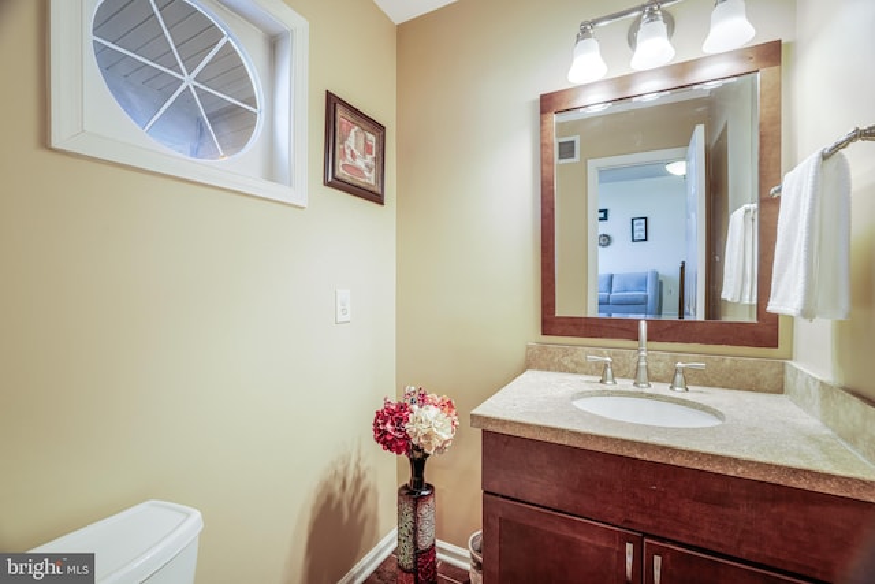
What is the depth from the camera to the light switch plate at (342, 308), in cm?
150.0
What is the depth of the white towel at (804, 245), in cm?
84.5
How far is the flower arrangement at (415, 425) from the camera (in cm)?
132.8
